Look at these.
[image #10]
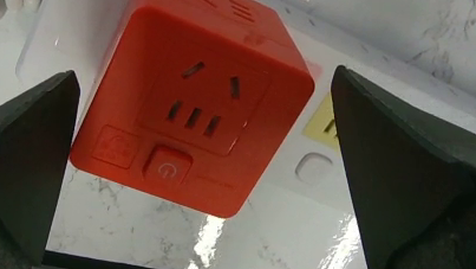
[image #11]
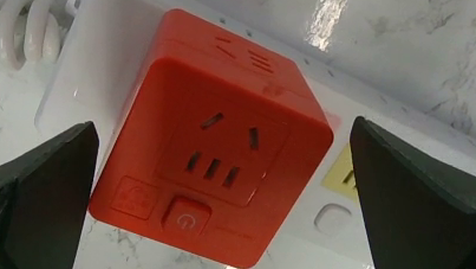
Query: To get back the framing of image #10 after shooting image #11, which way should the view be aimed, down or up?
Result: down
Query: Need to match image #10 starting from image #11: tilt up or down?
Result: down
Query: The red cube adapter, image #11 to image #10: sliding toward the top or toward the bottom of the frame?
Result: toward the top
